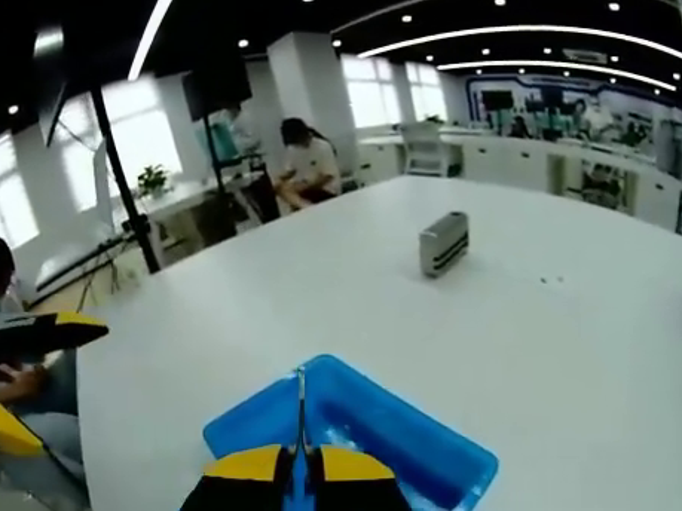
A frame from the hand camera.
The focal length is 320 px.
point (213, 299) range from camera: 0.479 m
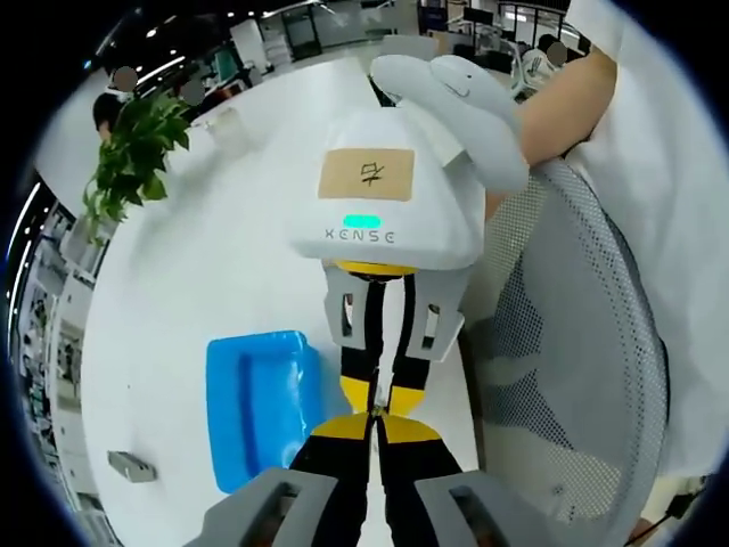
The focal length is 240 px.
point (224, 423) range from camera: 0.191 m
